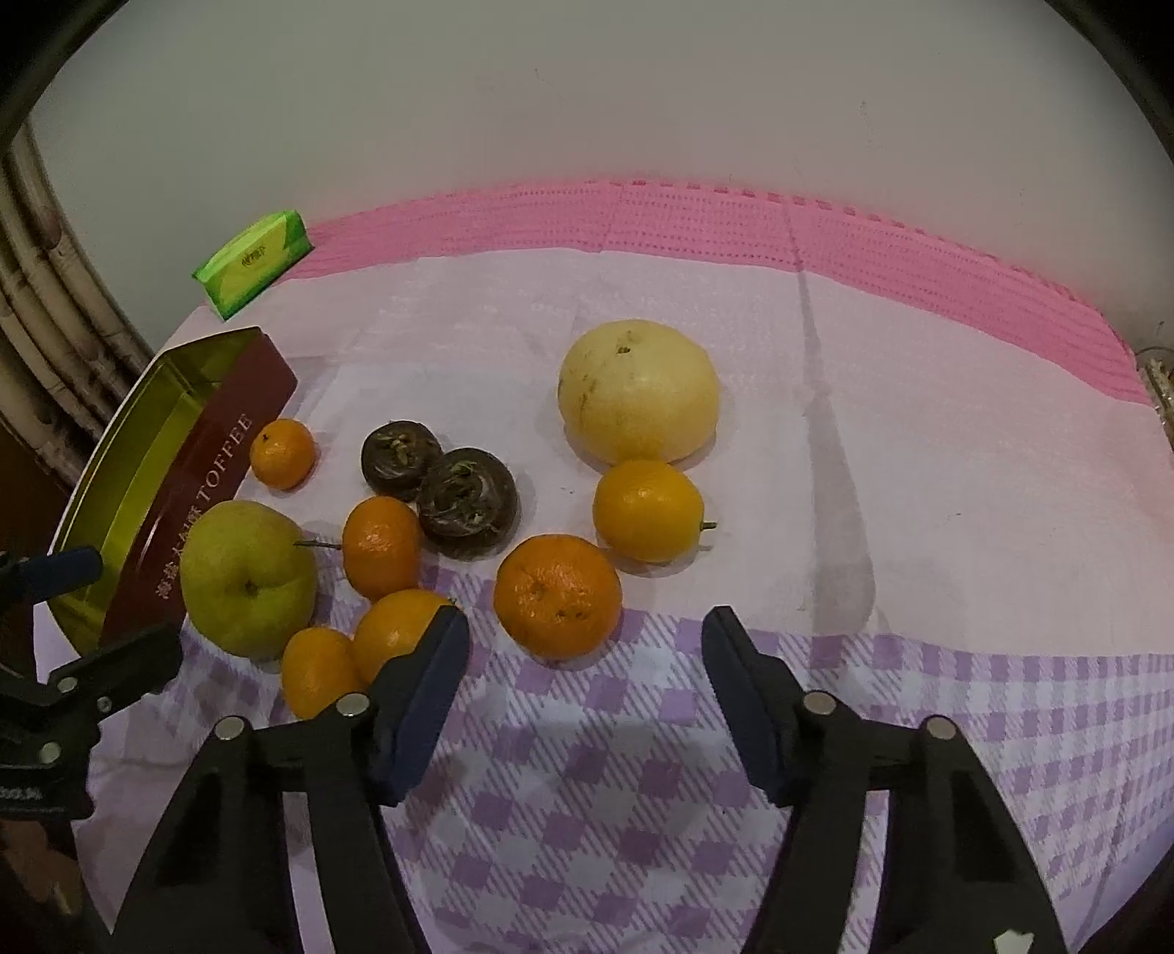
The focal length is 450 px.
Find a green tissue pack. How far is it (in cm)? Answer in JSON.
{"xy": [250, 263], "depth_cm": 33.0}
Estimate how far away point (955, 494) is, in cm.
16.7
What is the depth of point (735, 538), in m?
0.170
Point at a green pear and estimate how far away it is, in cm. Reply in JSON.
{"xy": [250, 588], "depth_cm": 12.8}
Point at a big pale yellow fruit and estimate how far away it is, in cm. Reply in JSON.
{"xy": [637, 389], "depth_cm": 15.8}
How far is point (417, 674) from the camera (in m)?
0.083
